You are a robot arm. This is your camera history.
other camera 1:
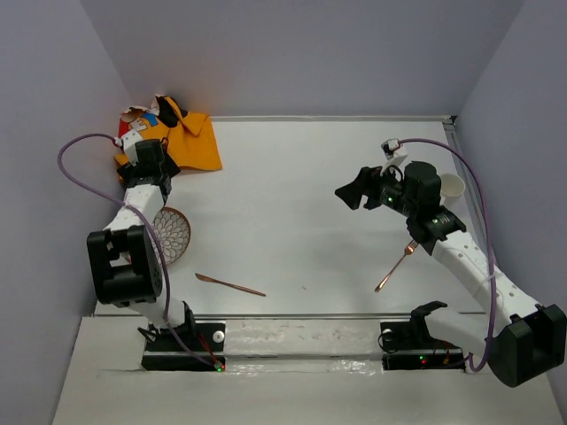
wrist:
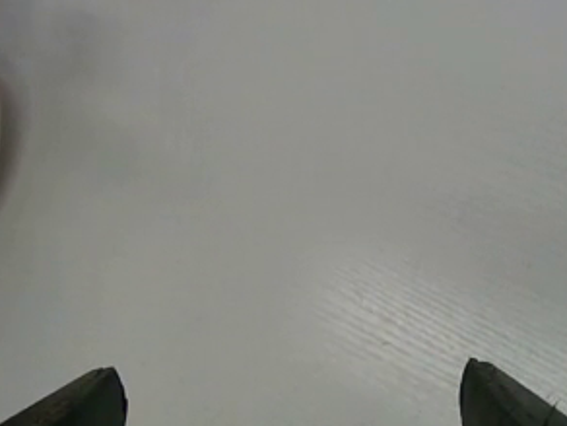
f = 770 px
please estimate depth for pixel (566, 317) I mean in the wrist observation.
About 342 millimetres
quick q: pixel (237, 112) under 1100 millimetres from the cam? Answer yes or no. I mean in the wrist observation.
Yes
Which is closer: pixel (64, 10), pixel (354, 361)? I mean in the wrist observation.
Pixel (354, 361)
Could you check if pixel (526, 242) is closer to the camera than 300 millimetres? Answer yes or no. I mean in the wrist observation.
No
